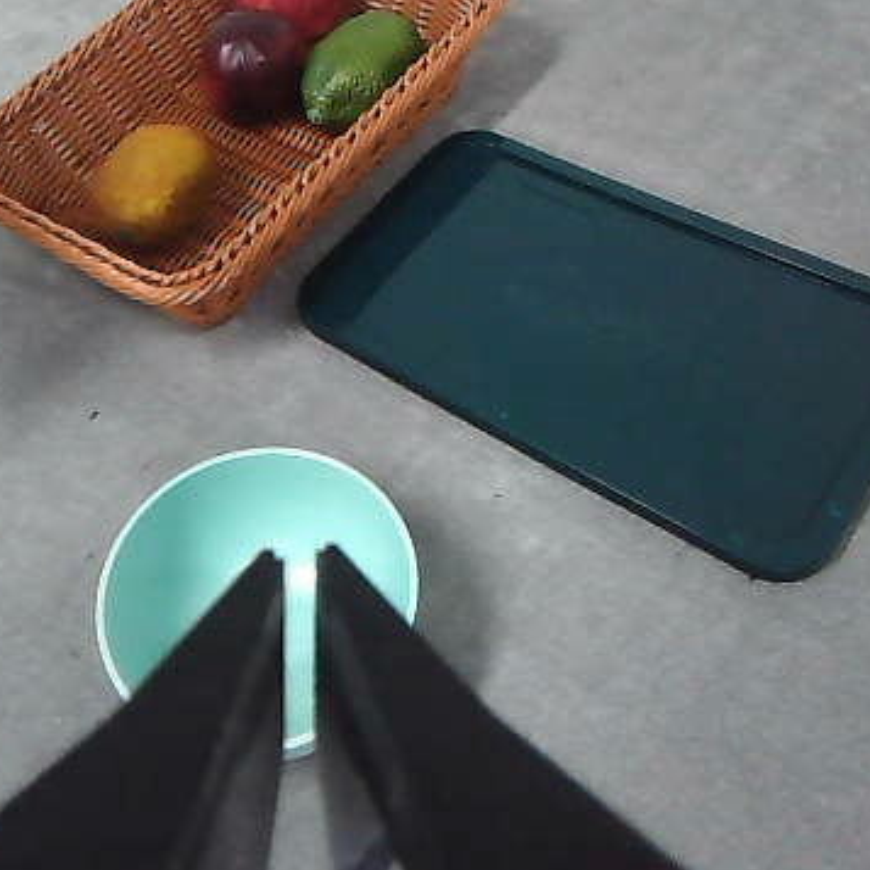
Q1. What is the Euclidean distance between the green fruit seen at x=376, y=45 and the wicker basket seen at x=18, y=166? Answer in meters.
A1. Approximately 0.204 m.

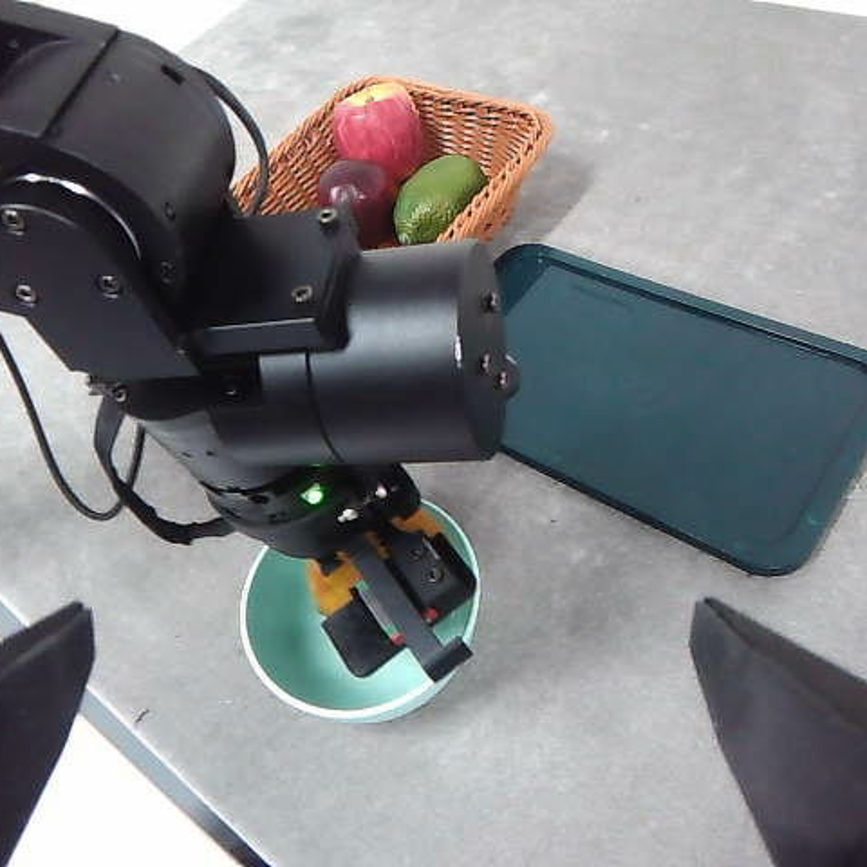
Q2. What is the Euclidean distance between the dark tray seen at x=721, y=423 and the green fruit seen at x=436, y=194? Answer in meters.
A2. Approximately 0.242 m.

